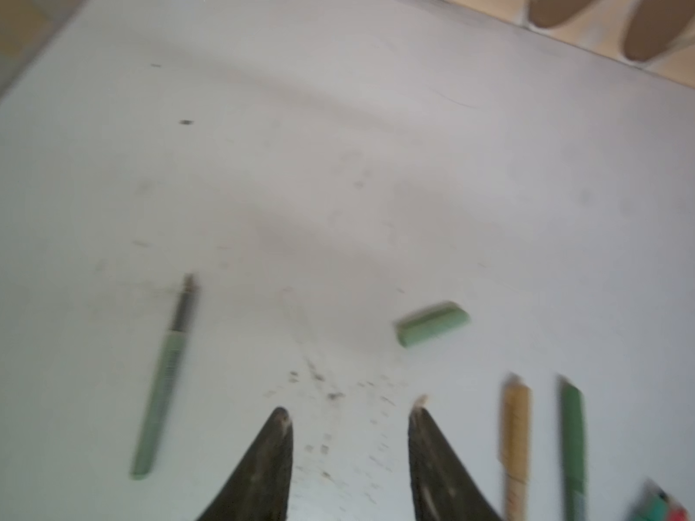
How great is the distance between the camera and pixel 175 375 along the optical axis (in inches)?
7.93

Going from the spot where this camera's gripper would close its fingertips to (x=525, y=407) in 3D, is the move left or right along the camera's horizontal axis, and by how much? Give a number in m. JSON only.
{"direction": "right", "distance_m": 0.129}

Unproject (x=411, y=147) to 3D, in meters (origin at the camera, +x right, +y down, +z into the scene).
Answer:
(0.063, -0.104, 0.283)

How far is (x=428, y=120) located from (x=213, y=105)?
0.690 ft

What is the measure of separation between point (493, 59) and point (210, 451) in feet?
1.48

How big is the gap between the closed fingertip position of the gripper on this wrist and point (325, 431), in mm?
122

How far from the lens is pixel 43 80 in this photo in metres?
0.27

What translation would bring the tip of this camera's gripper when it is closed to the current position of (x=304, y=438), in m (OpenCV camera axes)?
(-0.030, 0.063, 0.103)

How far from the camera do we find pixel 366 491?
19.3 centimetres

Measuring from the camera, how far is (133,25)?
296mm

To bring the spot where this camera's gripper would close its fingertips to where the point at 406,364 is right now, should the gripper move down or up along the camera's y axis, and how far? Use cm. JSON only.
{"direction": "down", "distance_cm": 2.4}

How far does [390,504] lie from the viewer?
0.629 ft

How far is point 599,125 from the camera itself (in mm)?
323

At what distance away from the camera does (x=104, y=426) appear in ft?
0.62

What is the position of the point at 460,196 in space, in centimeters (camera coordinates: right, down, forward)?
(10.6, -5.6, 27.2)

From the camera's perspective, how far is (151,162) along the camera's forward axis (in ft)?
0.82

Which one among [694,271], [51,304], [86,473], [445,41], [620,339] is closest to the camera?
[86,473]

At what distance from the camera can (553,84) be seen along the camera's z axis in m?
0.34

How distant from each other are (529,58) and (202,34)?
14.63 inches

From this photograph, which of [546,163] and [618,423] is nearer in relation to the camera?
[618,423]

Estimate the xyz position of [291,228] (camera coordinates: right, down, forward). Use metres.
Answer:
(-0.047, -0.025, 0.244)

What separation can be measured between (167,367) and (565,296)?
1.049ft

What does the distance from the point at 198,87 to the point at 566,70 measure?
1.363 feet

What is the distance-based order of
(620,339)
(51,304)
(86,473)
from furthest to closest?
1. (620,339)
2. (51,304)
3. (86,473)

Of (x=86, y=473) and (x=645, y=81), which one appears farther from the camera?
(x=645, y=81)

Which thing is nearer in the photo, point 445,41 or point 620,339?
point 620,339

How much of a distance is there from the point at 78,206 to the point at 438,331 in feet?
0.97
